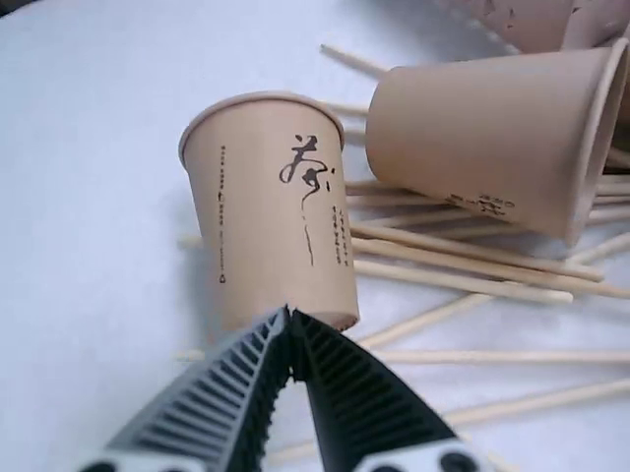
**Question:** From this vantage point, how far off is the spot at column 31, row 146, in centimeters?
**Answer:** 26.6 centimeters.

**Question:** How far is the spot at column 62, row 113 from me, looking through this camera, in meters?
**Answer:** 0.269 meters.

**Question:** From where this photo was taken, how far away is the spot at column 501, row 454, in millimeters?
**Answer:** 162 millimeters.

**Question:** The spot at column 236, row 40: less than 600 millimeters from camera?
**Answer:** Yes.

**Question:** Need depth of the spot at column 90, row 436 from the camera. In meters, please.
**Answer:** 0.195 meters.

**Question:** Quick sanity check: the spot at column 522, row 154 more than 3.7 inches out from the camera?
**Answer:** Yes.

